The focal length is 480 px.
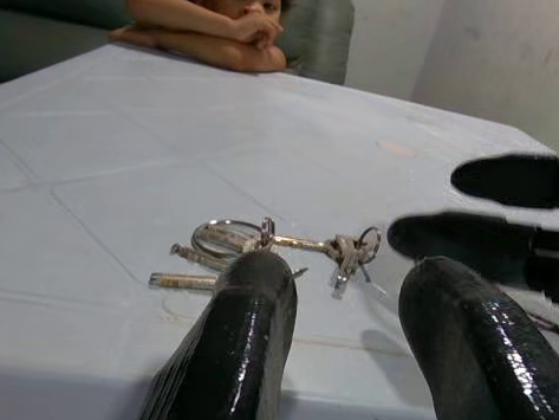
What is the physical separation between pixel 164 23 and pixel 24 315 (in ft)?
2.53

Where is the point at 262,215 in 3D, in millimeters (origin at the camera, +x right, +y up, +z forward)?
(-9, -4, 302)

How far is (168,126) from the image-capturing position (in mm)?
433

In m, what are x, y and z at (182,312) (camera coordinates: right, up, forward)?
(-0.040, -0.043, 0.202)

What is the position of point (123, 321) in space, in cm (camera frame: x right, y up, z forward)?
(-6.0, -4.3, 18.9)

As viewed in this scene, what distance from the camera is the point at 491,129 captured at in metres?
0.87

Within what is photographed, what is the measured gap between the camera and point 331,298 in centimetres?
23.6

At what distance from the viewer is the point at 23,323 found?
17.7 cm

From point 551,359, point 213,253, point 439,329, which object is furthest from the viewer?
point 213,253

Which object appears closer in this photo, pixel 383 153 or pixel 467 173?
pixel 467 173

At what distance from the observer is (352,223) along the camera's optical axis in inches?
12.81

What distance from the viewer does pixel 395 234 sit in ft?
0.81

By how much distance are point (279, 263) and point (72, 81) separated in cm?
47.5

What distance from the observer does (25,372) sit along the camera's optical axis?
166mm

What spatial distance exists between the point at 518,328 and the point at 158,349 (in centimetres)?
14.2

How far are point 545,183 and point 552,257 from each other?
0.04 m

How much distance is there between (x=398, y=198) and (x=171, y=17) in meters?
0.62

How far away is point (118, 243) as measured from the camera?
239 millimetres

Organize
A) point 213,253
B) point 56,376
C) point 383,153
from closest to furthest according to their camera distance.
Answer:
point 56,376, point 213,253, point 383,153

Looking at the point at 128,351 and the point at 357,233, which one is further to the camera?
the point at 357,233

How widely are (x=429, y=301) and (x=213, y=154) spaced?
31.9cm

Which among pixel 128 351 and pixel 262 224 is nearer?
pixel 128 351

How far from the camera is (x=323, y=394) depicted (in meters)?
0.18
